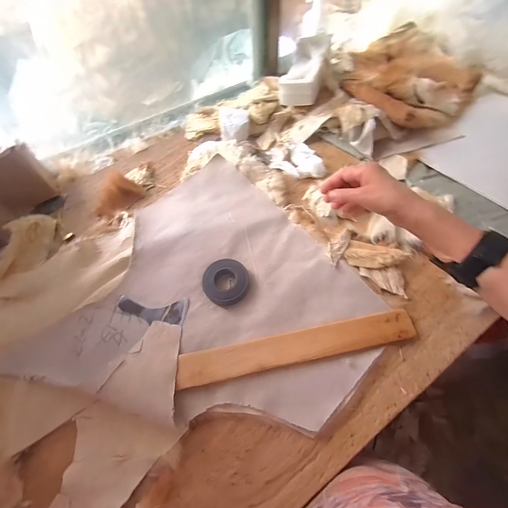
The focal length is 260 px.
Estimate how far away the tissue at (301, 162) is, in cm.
64.5
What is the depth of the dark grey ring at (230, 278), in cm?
49.9
